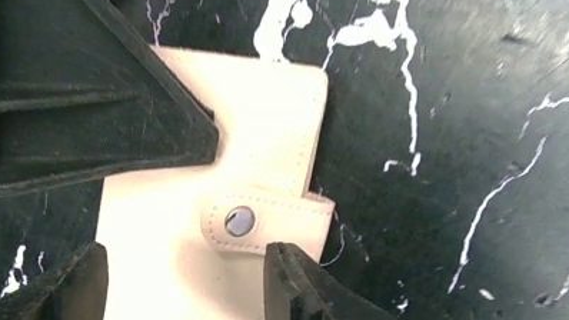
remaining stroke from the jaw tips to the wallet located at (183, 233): 3.0 cm.
